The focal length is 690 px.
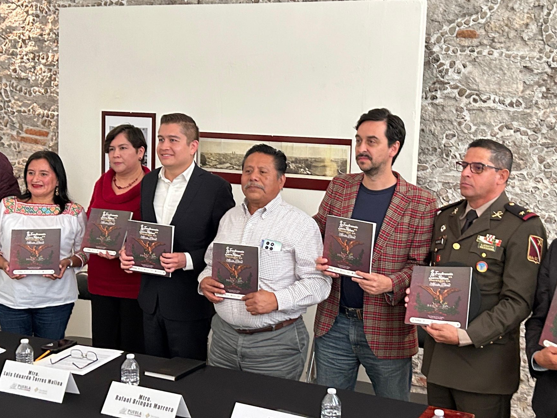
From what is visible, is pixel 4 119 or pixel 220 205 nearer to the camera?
pixel 220 205

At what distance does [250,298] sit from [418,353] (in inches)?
82.2

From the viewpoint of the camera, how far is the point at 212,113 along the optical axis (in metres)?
4.94

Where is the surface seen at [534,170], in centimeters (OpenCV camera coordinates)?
(157, -24, 422)

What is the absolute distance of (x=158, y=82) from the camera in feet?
16.7

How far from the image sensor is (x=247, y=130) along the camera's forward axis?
4827 mm

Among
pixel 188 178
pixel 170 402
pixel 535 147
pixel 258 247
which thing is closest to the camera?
pixel 170 402

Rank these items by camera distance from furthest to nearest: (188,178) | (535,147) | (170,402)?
(535,147) → (188,178) → (170,402)

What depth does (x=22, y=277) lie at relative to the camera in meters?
3.49

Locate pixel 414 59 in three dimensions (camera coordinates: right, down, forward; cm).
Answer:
(85, -93, 430)

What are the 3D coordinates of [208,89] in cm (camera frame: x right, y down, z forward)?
(-50, -86, 494)

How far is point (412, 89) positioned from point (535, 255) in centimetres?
193

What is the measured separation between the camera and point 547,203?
4209 mm

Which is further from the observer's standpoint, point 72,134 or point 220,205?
point 72,134

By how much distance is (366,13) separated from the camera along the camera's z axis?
4416 mm

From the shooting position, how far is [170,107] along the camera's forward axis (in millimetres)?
5088

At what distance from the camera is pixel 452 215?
9.48ft

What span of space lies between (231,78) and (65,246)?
1826 mm

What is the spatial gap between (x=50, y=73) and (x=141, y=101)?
1.07 metres

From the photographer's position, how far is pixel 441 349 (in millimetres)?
2775

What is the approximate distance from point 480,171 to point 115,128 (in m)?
2.07

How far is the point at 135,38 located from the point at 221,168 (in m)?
1.20

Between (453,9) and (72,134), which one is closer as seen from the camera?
(453,9)
